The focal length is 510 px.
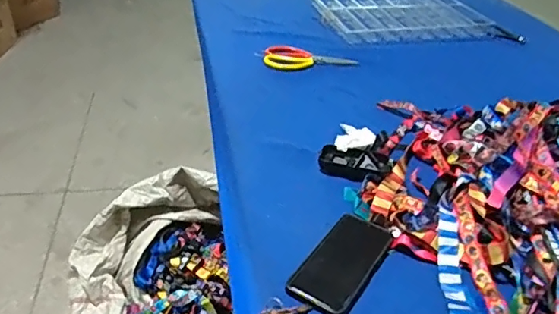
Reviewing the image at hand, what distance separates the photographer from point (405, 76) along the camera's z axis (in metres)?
1.444

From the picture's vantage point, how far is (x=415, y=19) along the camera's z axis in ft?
4.619

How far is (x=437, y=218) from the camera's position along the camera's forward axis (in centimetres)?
69.1

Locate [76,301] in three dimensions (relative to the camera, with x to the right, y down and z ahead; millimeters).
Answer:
(-460, 328, 1144)

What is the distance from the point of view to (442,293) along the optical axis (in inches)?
24.11

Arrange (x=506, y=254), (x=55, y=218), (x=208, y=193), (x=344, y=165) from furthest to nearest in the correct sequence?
(x=55, y=218) → (x=208, y=193) → (x=344, y=165) → (x=506, y=254)

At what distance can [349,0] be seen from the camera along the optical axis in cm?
149.2

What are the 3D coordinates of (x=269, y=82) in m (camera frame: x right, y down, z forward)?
(-0.023, -0.165, 1.117)

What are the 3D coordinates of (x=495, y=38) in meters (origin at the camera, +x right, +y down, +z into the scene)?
(0.611, -0.336, 1.430)

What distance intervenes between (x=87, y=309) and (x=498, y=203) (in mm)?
905

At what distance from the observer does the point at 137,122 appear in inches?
93.29

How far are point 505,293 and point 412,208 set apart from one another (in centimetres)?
15.6

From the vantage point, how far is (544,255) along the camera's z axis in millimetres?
626

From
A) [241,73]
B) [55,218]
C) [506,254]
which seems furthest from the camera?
[55,218]

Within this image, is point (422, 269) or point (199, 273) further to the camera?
point (199, 273)

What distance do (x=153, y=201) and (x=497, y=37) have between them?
1040 millimetres

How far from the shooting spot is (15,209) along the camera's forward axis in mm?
1793

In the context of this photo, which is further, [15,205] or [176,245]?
[15,205]

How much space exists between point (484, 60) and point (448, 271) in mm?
1032

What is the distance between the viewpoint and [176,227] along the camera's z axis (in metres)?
1.242

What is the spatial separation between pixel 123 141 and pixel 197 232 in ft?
3.678

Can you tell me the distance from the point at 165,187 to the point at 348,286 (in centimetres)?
72.1

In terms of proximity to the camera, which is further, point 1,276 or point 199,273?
point 1,276
